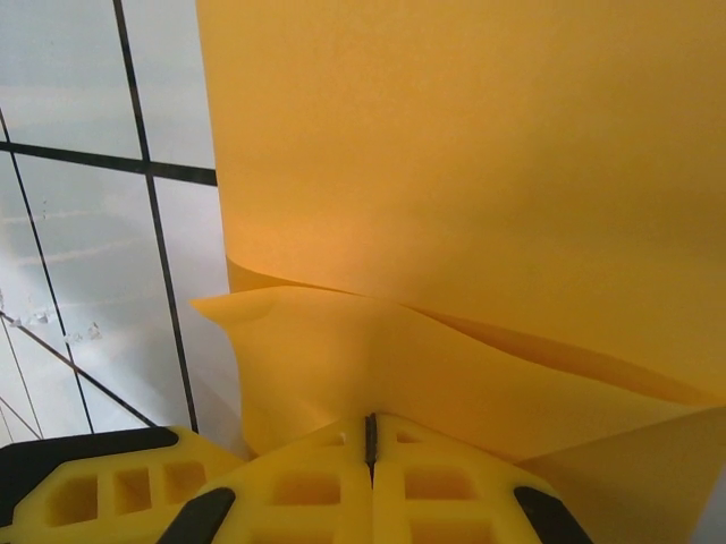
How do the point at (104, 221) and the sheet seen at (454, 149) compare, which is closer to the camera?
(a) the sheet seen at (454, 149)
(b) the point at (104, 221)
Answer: a
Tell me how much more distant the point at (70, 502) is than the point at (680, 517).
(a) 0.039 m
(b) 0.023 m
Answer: a
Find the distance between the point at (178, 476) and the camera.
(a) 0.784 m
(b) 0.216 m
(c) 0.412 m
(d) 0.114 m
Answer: d
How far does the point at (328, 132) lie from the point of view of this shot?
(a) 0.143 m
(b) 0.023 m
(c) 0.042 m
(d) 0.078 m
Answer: d
